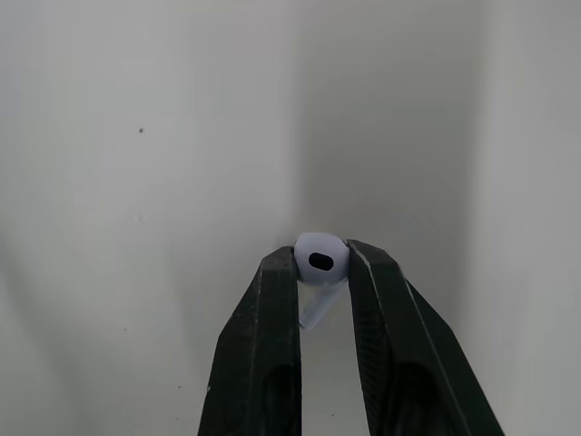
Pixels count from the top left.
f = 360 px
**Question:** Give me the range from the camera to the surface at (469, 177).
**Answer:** 4.0 inches.

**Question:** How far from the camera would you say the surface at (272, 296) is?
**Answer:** 2.8 inches.

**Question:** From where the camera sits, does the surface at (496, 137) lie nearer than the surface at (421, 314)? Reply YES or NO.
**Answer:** NO.

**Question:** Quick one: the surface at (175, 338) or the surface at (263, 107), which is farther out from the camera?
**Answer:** The surface at (175, 338).

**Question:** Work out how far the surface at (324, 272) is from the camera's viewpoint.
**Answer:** 3.6 inches.

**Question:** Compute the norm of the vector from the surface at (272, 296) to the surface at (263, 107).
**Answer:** 2.0 inches.

